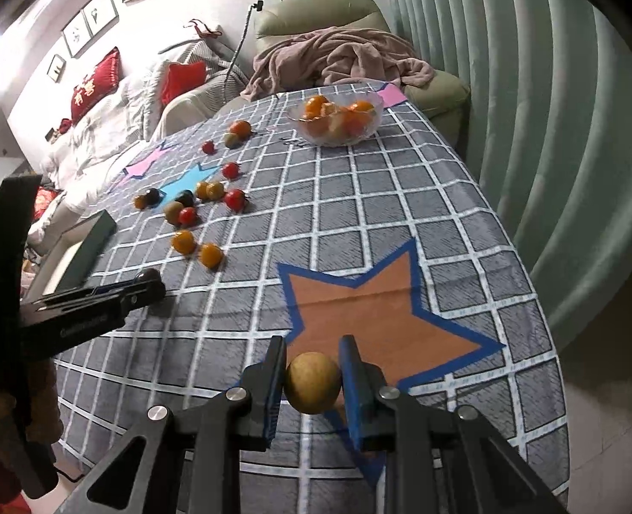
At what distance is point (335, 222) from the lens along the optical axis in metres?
0.219

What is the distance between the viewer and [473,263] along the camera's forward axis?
160 millimetres

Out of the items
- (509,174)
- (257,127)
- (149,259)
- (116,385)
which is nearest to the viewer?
(116,385)

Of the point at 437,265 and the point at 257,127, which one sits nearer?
the point at 437,265

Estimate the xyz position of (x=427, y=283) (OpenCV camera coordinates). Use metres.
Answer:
(0.073, 0.016, 0.161)

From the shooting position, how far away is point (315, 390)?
84 mm

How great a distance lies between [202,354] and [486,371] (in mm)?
180

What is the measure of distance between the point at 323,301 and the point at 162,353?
12.8cm

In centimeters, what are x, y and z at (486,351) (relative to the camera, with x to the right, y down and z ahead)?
(9.8, 5.1, 12.0)

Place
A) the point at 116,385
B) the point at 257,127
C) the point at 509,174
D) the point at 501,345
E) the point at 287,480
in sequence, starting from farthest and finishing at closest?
1. the point at 509,174
2. the point at 257,127
3. the point at 116,385
4. the point at 501,345
5. the point at 287,480

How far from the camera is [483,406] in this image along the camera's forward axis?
100mm

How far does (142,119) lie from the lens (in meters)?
1.035

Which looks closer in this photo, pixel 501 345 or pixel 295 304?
pixel 501 345

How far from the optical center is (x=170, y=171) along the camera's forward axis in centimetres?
41.4

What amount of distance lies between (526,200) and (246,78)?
1584mm

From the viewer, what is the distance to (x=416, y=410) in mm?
61

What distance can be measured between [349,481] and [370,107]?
1.158 feet

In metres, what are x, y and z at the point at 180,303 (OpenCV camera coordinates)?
(-0.112, 0.037, 0.195)

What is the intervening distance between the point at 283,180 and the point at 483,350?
25.0 cm

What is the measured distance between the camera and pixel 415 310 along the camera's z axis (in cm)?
15.0

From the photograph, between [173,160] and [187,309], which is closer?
[187,309]

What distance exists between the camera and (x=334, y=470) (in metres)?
0.099

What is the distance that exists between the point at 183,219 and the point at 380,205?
0.670ft
